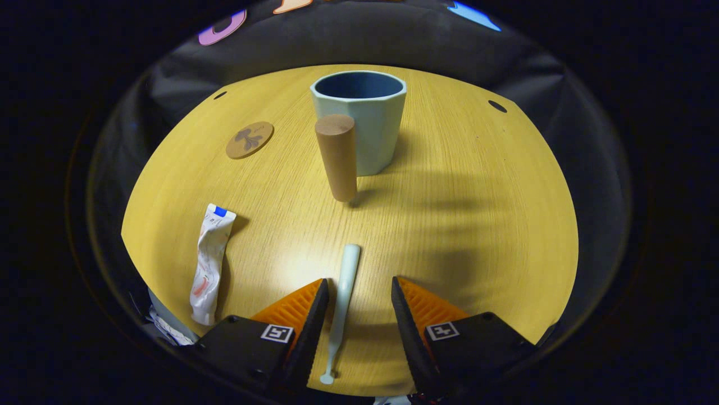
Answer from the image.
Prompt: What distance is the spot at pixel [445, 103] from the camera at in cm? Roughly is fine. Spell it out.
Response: Twenty-three centimetres.

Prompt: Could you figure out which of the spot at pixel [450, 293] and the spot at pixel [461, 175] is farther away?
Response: The spot at pixel [461, 175].

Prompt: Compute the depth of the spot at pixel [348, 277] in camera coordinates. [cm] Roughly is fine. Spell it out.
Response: Twelve centimetres.

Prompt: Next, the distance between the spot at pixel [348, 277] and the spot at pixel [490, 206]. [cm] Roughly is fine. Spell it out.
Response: Sixteen centimetres.

